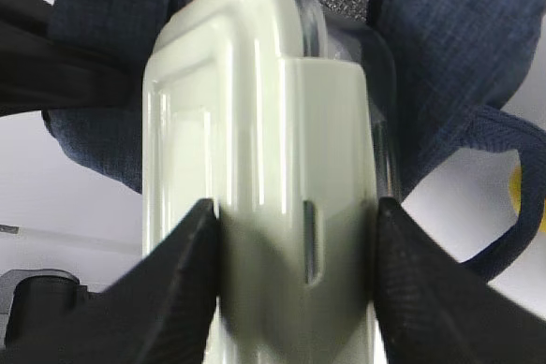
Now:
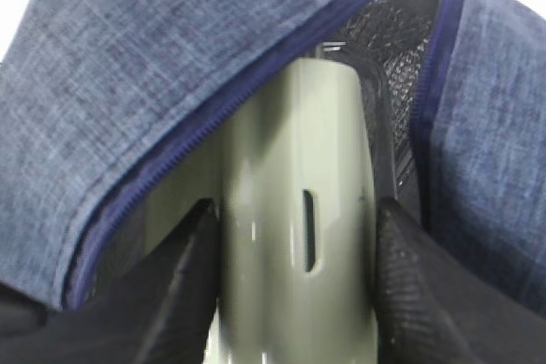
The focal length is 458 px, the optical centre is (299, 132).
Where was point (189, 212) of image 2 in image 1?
on the gripper
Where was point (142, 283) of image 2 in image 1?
on the gripper
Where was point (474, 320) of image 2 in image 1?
on the gripper
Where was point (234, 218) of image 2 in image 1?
moved
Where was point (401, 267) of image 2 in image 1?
on the gripper
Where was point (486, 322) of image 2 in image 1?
on the gripper
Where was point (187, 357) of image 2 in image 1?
on the gripper
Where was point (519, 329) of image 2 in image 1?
on the gripper
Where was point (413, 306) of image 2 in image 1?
on the gripper
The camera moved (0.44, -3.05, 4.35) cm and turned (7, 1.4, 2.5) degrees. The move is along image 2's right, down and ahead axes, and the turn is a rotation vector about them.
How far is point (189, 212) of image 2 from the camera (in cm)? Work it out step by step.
Same point in image 1: it moves with the camera, so can't triangulate
Estimated depth ≈ 10.6 cm
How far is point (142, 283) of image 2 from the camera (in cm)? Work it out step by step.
Same point in image 1: it moves with the camera, so can't triangulate
Estimated depth ≈ 7.9 cm
